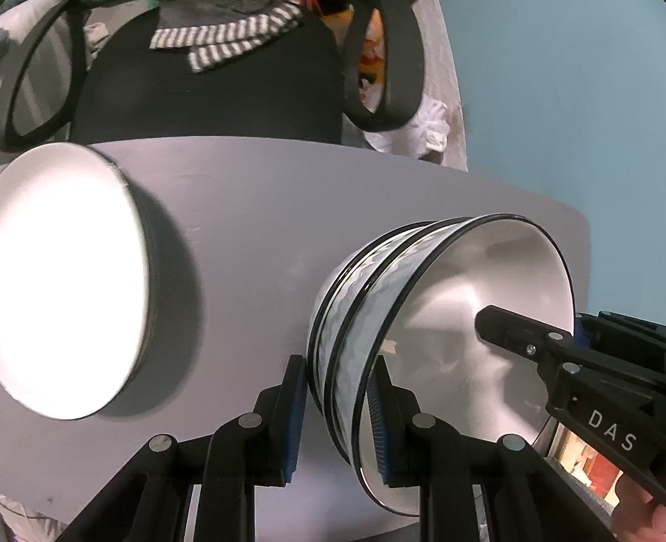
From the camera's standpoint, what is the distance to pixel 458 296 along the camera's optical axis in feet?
0.474

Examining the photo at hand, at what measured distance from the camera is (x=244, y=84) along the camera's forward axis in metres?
0.391

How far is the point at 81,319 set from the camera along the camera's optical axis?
0.137 m

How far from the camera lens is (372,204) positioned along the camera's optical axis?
0.212 m

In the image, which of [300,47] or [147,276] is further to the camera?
[300,47]

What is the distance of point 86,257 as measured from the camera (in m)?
0.137

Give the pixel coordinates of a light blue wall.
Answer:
(582, 77)

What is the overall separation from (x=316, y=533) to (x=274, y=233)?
27.7 centimetres

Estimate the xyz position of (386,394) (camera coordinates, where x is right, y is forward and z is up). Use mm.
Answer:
(17, 87, -38)

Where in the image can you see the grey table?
(249, 230)

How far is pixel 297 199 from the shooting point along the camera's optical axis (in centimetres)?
19.6

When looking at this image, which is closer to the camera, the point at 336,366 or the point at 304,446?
the point at 336,366

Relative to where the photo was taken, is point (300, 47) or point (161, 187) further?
point (300, 47)

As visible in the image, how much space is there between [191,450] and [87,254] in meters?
0.145

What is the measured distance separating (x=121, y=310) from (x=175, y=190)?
0.271 ft

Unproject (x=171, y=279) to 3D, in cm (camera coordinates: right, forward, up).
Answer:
(-10.3, 17.3, -0.4)

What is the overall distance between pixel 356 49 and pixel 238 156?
0.392 m

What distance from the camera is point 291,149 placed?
0.635 feet

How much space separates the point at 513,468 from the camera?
0.050 m
